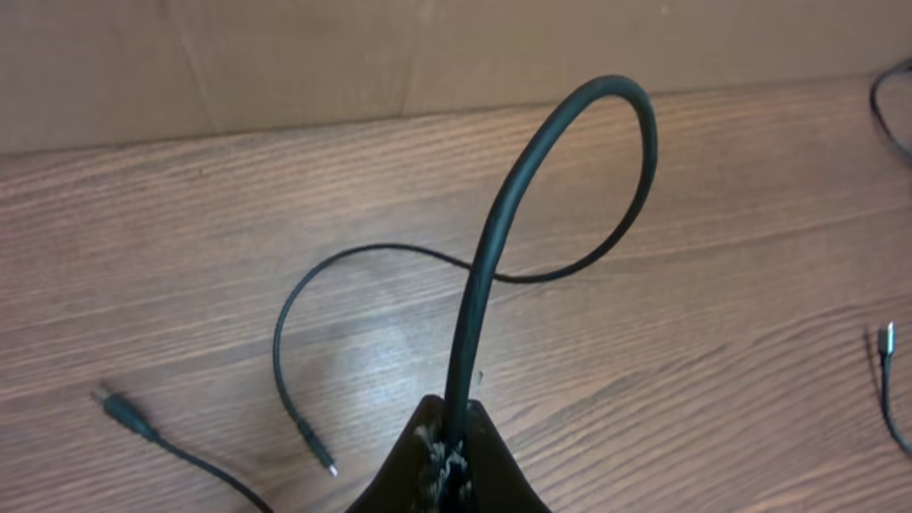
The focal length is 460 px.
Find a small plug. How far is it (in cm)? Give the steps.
Location: (118, 406)
Edges: (92, 389), (159, 436)
Span in pixels = √((159 - 92)² + (436 - 389)²) = 82 px
Real span ≈ 5.1 cm
Depth = focal length × real span / span in pixels = 460 × 5.1 / 82 = 28.6 cm
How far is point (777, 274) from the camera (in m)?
0.45
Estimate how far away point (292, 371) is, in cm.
31.9
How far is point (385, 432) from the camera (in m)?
0.32
